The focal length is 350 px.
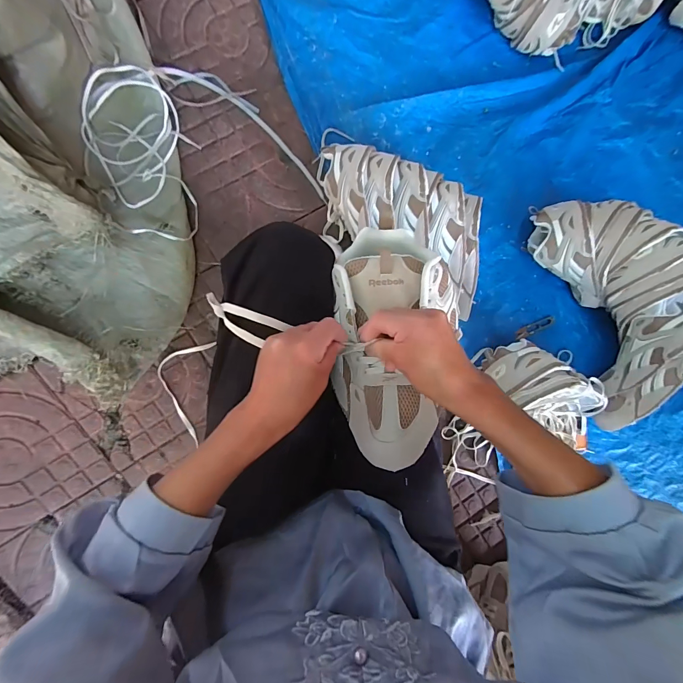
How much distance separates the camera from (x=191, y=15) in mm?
722

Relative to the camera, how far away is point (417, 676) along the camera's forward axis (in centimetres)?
21.9

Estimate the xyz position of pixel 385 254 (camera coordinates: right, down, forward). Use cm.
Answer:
(4.5, -8.5, 34.1)

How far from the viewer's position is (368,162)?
60.9 centimetres

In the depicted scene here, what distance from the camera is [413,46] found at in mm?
761

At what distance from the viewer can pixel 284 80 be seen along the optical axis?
2.399 ft

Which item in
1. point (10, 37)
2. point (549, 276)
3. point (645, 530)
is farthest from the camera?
point (549, 276)

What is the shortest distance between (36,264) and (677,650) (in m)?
0.897

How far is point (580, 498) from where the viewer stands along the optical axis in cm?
26.0

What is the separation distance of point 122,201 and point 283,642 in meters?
0.736

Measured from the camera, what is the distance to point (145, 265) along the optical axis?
67.0 cm

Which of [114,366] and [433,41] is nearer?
[114,366]

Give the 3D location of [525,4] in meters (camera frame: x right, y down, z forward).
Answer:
(0.379, -0.685, 0.704)

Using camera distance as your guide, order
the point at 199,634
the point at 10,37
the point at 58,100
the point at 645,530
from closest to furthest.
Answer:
the point at 645,530, the point at 199,634, the point at 10,37, the point at 58,100

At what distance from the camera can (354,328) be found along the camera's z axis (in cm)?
34.7

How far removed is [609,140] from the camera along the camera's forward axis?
2.637ft

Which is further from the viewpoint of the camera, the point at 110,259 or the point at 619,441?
the point at 619,441

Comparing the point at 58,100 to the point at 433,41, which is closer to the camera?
the point at 58,100

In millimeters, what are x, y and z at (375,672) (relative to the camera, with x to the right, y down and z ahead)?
(23, 216, 219)

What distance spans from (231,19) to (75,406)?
2.686ft

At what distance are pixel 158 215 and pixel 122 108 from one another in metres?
0.209

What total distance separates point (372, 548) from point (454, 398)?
178mm

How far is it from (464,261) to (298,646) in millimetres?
591
